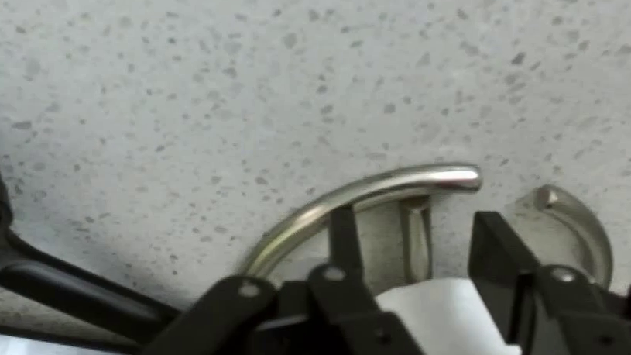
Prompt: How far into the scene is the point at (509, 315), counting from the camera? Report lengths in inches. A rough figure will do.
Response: 5 inches

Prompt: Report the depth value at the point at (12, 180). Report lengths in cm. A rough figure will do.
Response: 16 centimetres

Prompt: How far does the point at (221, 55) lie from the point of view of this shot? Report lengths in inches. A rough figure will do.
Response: 6 inches

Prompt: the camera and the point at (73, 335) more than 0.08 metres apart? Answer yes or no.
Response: Yes

